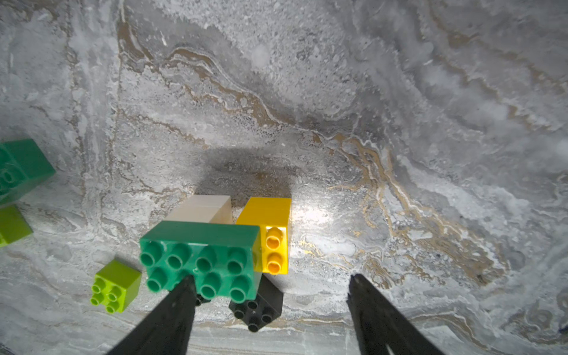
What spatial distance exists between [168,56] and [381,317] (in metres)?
0.18

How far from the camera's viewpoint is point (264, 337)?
19.5 centimetres

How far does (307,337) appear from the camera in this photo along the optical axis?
187 mm

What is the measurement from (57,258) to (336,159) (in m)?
0.29

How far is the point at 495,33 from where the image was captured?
0.351ft

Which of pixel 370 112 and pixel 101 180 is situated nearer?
pixel 370 112

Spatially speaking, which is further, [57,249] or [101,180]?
[57,249]

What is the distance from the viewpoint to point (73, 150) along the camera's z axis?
0.547ft

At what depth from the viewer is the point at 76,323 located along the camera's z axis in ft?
0.75

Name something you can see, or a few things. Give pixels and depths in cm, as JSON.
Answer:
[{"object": "dark-green brick", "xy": [201, 261], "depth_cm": 10.2}]

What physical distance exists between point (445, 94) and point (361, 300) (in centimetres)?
11.9

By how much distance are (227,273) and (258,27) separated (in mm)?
135

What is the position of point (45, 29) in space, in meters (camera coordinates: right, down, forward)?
(-0.166, -0.097, 0.142)

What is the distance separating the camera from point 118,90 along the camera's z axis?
0.482ft

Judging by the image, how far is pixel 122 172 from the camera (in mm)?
166

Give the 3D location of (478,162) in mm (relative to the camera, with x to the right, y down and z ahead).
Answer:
(129, -7, 125)

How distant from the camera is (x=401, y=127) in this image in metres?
0.13
